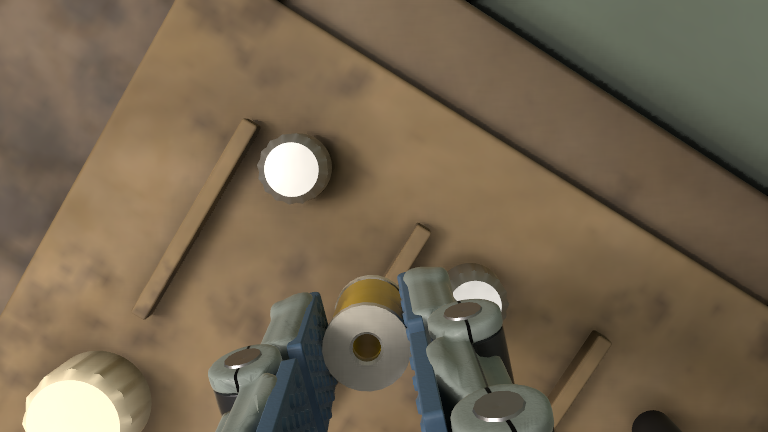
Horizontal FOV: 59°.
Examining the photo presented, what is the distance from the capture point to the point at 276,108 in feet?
0.787

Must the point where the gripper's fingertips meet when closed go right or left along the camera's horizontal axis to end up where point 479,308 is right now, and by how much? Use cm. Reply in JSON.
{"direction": "right", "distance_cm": 2.4}

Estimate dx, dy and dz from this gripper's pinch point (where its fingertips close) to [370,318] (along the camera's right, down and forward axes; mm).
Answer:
(1, -9, 1)

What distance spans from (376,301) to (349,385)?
0.072 feet

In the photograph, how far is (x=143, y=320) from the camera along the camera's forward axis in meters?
0.250

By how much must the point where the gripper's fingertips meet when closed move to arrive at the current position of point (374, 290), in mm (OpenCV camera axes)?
(2, -14, 19)

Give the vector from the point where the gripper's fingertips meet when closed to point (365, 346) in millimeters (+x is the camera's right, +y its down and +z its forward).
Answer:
(-1, 1, 15)

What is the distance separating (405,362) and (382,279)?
0.119 feet

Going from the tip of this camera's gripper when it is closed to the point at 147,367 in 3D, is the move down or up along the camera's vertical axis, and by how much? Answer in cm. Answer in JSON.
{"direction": "down", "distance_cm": 2.2}

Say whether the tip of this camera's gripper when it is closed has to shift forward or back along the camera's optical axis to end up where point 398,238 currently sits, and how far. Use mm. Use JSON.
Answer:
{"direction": "forward", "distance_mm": 78}

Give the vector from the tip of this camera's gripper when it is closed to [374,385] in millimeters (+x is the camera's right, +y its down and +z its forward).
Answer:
(2, 8, 3)

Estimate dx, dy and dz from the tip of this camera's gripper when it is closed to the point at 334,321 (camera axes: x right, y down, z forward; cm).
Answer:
(-0.8, -0.8, 0.1)

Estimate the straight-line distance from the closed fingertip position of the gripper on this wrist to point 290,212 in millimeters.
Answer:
90

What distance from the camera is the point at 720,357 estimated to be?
24.9 cm

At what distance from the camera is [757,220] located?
0.255 metres

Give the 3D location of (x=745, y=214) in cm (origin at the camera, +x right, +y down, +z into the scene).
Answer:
(13.4, -0.1, 25.5)

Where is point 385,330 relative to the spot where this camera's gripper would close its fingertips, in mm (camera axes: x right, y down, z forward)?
(5, -6, 2)

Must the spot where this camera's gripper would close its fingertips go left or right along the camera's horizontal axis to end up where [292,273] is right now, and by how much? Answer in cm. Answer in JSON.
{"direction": "left", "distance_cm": 2.9}

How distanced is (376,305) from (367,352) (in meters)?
0.016

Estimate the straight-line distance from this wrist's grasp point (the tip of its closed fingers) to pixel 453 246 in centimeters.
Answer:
8.7
